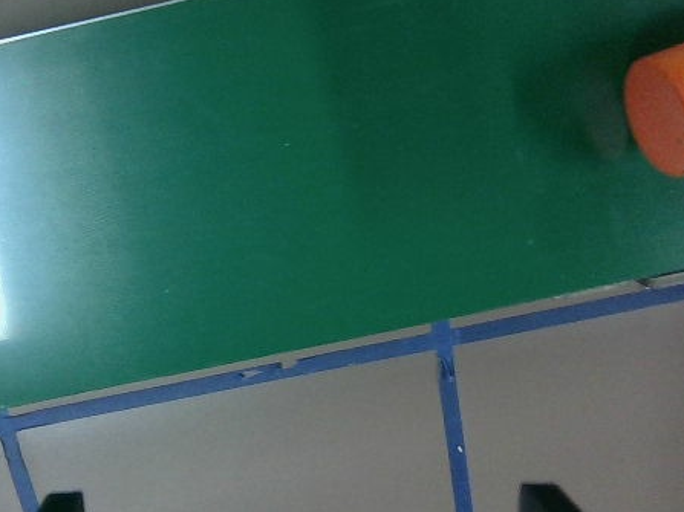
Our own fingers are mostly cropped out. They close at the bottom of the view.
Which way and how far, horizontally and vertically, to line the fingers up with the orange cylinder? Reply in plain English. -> To center the orange cylinder on the tool axis, the gripper moves 13.9 centimetres right and 10.3 centimetres up.
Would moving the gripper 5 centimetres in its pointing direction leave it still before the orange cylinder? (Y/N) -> Y
